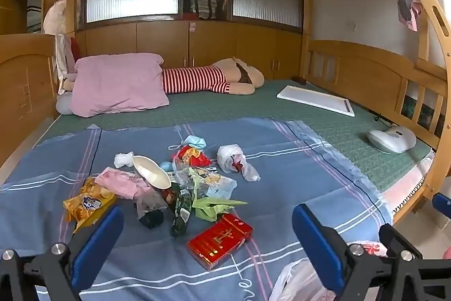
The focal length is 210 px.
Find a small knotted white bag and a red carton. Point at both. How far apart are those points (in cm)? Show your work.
Small knotted white bag: pixel (233, 159), depth: about 50.0 cm
Red carton: pixel (221, 241), depth: about 31.6 cm
Offset across the image: about 13.4 cm
Depth offset = 50.0 - 31.6 = 18.4 cm
Total distance = sqrt(offset across the image^2 + depth offset^2) = sqrt(13.4^2 + 18.4^2) = 22.8 cm
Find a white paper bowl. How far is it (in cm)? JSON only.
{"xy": [152, 173], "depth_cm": 39.8}
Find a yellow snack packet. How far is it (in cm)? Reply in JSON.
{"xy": [89, 202], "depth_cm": 34.0}
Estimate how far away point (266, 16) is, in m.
1.467
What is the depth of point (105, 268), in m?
0.270
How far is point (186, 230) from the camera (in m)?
0.359
